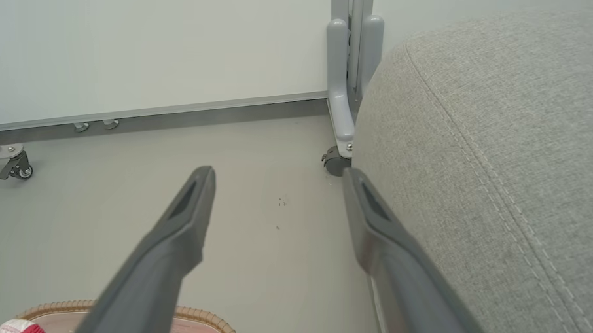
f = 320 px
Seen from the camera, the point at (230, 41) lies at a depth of 25 inches.
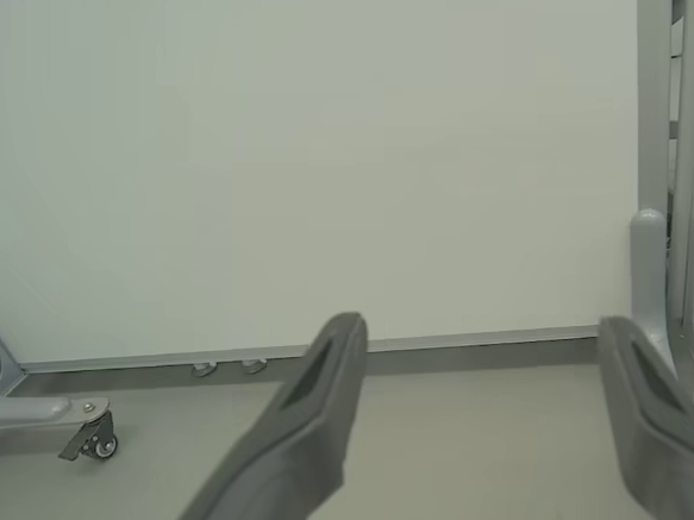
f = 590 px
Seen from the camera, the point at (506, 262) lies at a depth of 28 inches.
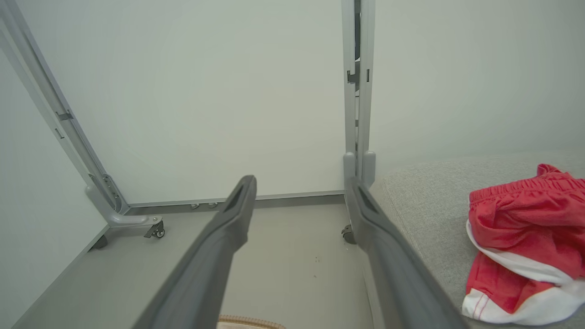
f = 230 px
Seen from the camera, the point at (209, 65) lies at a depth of 27 inches.
